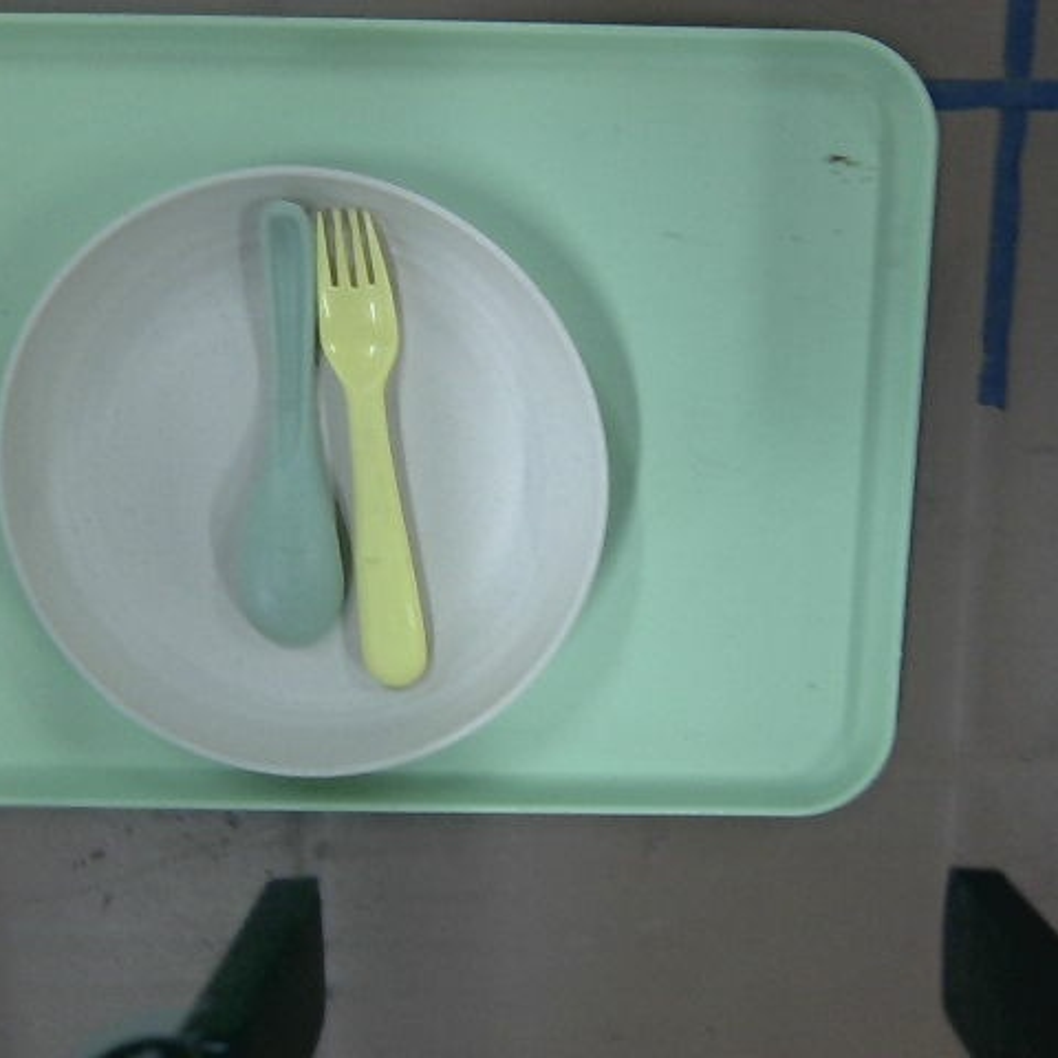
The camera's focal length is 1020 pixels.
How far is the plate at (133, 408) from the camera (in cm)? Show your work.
Real size ≈ 20.3 cm
Edge pixels: (163, 196), (438, 746)
Size in the image = √((438 - 163)² + (746 - 196)²) = 615 px
Depth = focal length × real size / size in the image = 1020 × 20.3 / 615 = 33.7 cm
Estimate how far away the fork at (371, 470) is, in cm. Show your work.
Real size ≈ 16.2 cm
Edge pixels: (348, 210), (391, 686)
Size in the image = √((391 - 348)² + (686 - 210)²) = 478 px
Depth = focal length × real size / size in the image = 1020 × 16.2 / 478 = 34.6 cm
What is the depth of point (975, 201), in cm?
34.4
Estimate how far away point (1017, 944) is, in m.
0.123
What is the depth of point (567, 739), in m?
0.375
